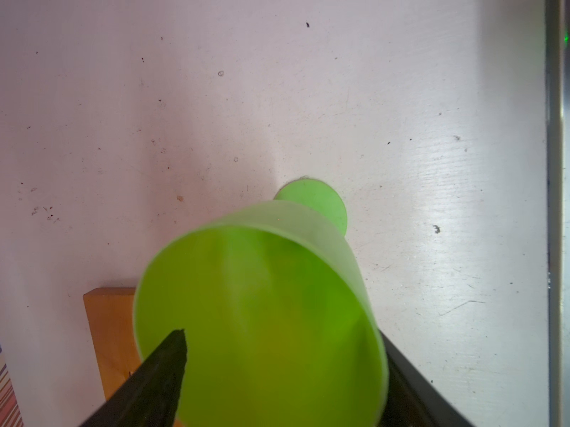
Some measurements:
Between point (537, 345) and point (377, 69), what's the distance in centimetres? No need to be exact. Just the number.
26

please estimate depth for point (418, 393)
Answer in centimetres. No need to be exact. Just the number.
7

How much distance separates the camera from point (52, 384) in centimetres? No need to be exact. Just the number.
34

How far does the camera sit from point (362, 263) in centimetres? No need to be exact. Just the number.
23

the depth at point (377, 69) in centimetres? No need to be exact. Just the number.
21

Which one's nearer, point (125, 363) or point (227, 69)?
point (227, 69)

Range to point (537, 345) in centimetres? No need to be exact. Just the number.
22

